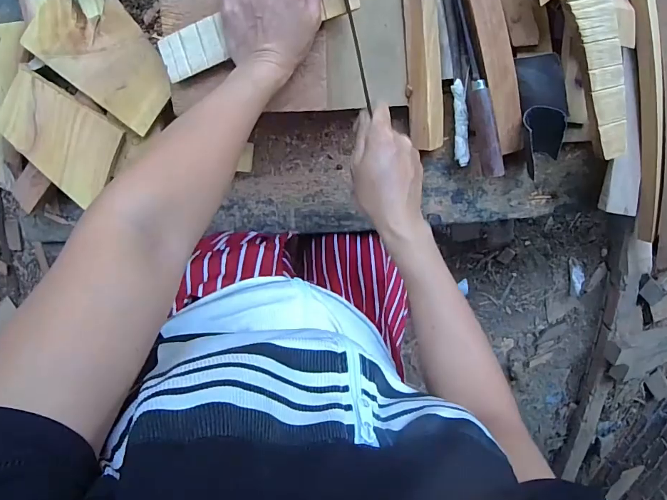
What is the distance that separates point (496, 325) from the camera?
149.6 cm

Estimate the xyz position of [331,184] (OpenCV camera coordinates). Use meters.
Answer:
(-0.003, -0.095, 0.634)

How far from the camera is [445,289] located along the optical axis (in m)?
0.40

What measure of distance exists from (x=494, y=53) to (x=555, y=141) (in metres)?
0.17

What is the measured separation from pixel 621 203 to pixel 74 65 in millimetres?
818

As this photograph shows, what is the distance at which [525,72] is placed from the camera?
550mm

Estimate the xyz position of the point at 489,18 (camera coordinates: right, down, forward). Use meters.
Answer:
(0.214, -0.306, 0.503)

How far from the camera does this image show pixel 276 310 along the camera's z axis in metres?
0.39

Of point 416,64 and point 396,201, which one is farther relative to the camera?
point 416,64

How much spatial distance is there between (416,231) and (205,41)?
280mm

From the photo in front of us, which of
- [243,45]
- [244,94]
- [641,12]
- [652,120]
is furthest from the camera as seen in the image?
[652,120]

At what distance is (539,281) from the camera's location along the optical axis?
1.44 meters

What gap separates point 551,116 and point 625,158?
0.14m

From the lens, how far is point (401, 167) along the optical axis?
1.351ft

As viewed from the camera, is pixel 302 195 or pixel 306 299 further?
pixel 302 195

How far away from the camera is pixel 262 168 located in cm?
61.7

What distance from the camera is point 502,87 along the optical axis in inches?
21.60

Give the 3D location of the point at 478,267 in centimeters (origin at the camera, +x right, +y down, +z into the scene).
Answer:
(47.8, 6.7, 139.6)

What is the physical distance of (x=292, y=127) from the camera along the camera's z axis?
23.66 inches

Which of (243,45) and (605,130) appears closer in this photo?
(243,45)

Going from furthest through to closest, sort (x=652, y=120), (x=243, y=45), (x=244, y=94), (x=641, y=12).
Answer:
(x=652, y=120), (x=641, y=12), (x=243, y=45), (x=244, y=94)

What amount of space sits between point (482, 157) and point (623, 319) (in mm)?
1338

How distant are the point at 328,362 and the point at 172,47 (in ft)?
1.11
